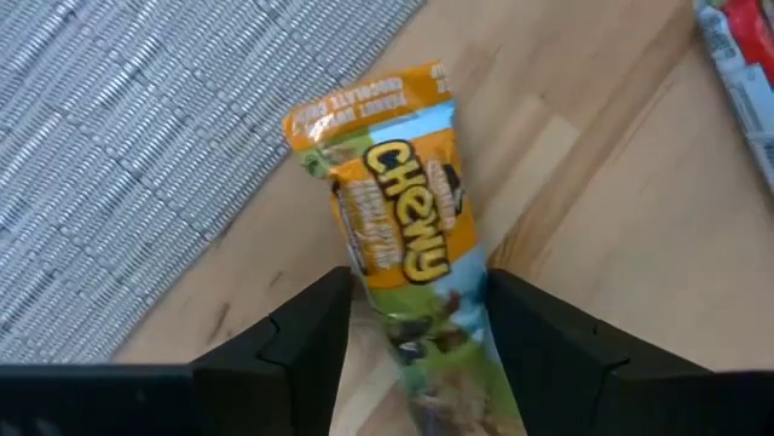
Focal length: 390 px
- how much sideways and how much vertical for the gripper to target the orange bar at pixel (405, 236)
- left: 6 mm, then up: 21 mm
